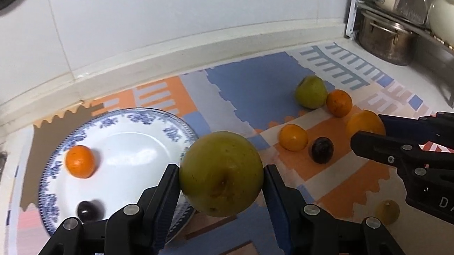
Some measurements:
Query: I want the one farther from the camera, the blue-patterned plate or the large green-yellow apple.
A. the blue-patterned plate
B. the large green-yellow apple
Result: A
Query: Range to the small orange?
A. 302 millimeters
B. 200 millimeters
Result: B
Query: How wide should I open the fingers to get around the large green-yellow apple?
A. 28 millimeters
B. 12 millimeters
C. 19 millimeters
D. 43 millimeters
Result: D
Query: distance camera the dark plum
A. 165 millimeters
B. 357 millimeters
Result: A
